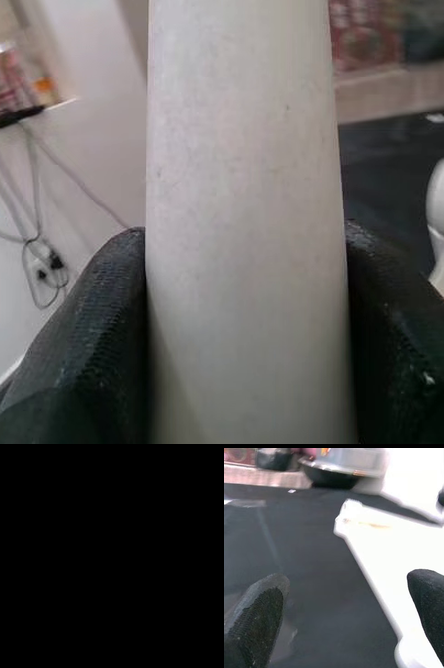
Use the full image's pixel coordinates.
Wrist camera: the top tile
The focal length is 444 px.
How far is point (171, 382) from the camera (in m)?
0.068
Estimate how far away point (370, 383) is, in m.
0.067
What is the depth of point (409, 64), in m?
0.975
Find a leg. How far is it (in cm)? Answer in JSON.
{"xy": [244, 202], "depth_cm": 6.7}
